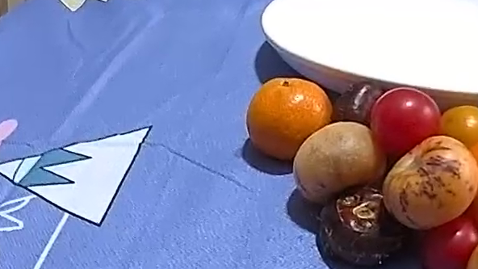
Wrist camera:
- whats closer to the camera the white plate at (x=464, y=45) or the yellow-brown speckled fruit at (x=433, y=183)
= yellow-brown speckled fruit
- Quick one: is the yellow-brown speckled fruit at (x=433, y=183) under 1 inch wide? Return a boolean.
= false
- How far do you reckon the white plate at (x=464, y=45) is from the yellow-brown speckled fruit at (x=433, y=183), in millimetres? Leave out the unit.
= 256
